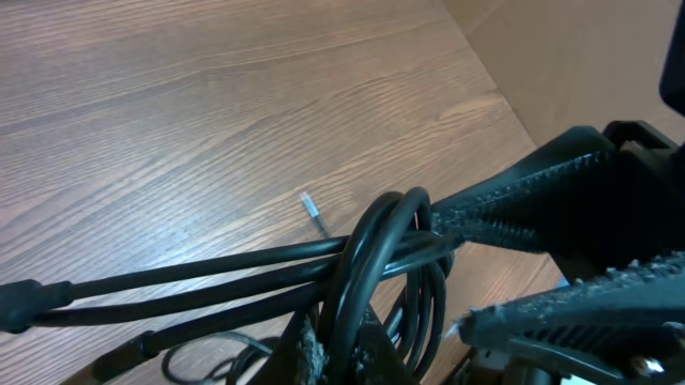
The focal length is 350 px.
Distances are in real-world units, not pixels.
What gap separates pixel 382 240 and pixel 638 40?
2.672 ft

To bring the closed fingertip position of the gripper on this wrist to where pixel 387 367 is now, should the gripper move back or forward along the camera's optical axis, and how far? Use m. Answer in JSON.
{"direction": "back", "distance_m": 0.036}

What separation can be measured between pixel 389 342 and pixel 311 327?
1.7 cm

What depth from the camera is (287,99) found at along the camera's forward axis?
56.7cm

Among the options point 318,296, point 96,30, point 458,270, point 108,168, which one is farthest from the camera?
point 458,270

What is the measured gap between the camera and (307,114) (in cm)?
57.5

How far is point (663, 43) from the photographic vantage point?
61.1 centimetres

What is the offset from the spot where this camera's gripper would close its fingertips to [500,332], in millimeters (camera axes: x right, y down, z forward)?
(52, 11, 17)

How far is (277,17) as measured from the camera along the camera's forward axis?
0.615m

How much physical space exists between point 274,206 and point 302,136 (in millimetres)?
129

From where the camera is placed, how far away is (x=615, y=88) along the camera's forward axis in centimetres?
68.5

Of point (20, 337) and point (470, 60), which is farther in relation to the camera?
point (470, 60)

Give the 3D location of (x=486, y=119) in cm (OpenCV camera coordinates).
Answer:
(32.7, -16.9, 79.6)

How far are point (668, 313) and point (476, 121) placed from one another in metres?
0.735

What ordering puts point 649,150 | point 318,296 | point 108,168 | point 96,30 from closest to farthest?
1. point 318,296
2. point 649,150
3. point 108,168
4. point 96,30

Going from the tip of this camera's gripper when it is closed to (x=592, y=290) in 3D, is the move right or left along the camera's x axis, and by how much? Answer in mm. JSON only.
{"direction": "right", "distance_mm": 76}

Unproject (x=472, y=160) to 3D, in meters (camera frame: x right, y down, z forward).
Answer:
(0.268, -0.067, 0.724)

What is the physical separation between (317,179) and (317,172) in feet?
0.036

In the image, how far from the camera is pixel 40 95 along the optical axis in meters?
0.411

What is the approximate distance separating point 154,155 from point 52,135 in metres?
0.108

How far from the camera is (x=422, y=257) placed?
105 millimetres

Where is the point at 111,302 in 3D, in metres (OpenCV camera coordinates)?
(-0.250, 0.118, 0.371)

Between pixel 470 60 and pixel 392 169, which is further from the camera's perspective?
pixel 470 60

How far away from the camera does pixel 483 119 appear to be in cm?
78.9

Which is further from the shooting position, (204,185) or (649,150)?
(204,185)

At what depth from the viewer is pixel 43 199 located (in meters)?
0.380

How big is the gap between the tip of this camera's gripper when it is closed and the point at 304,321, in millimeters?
21
